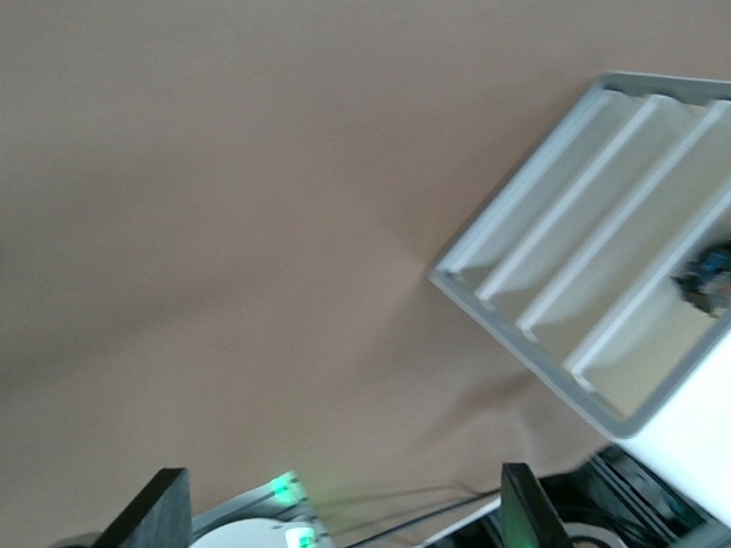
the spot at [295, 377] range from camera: 58 cm
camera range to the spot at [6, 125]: 40 cm
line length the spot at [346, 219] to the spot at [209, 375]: 21 cm
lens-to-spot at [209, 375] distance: 54 cm
